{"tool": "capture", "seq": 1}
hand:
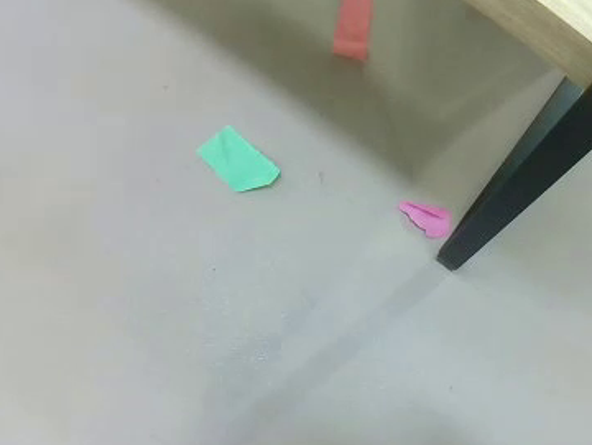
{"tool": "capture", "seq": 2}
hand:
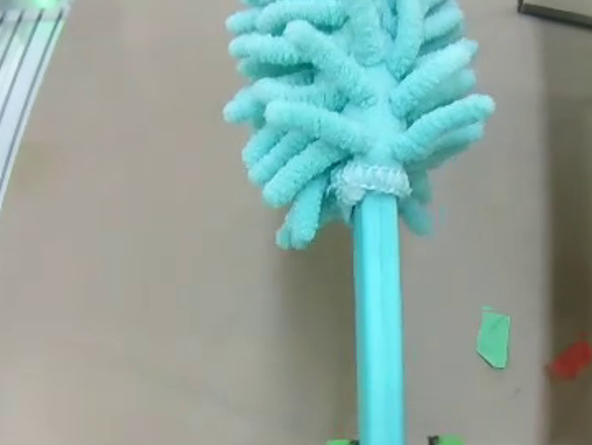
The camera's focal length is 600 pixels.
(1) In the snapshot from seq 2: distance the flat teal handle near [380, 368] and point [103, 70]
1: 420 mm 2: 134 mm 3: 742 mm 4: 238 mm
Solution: 1: 420 mm
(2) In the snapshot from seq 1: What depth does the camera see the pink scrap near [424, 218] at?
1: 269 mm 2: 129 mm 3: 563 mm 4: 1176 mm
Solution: 1: 269 mm
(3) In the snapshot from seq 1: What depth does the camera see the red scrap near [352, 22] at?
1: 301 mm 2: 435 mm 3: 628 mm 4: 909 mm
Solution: 1: 301 mm
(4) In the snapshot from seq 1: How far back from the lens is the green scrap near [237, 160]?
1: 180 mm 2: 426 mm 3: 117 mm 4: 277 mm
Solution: 4: 277 mm
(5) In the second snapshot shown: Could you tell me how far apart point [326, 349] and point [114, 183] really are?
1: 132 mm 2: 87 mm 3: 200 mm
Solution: 3: 200 mm
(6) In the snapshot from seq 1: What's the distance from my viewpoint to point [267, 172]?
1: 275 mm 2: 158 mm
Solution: 1: 275 mm
